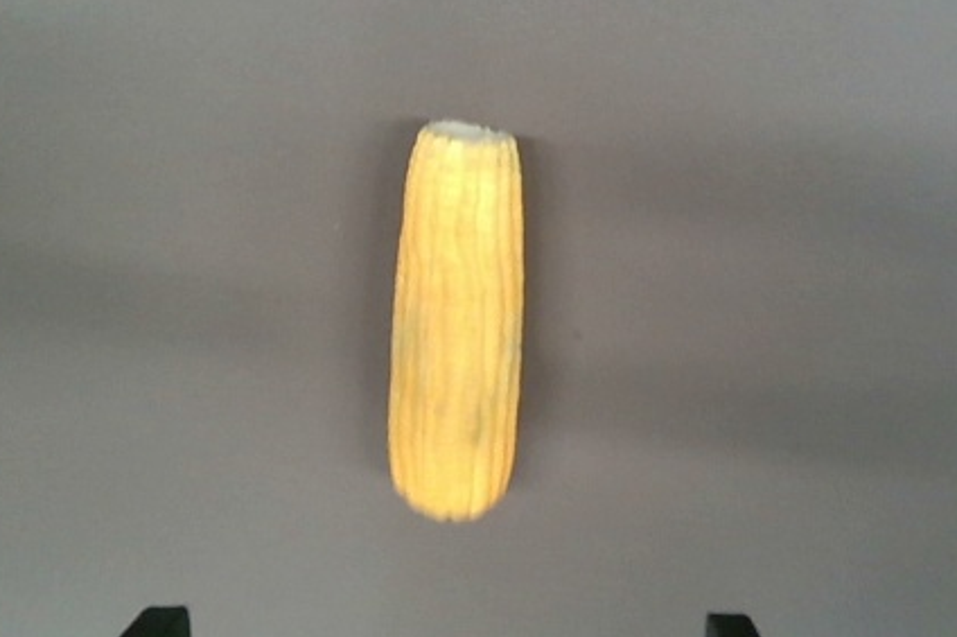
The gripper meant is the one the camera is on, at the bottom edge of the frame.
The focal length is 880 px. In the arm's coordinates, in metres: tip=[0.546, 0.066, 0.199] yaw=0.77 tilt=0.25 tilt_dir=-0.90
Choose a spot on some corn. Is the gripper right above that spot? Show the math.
Corn: at (457, 321)
Where the gripper would land: (488, 322)
Gap right in the image ~ -0.011 m
Gap up in the image ~ 0.001 m
Image right, in the arm's axes = (cos(yaw), sin(yaw)) = (cos(0.77), sin(0.77)) = (0.718, 0.696)
Image up, in the arm's axes = (-sin(yaw), cos(yaw)) = (-0.696, 0.718)
Move = gap right * image right + gap up * image up = -0.011 * (0.718, 0.696) + 0.001 * (-0.696, 0.718) = (-0.009, -0.007) m
New position = tip + move = (0.546, 0.066) + (-0.009, -0.007) = (0.537, 0.059) m
Length of the move = sqrt((-0.009)**2 + (-0.007)**2) = 0.011 m
Lined up (within 0.02 m)? 0.011 < 0.02, so yes
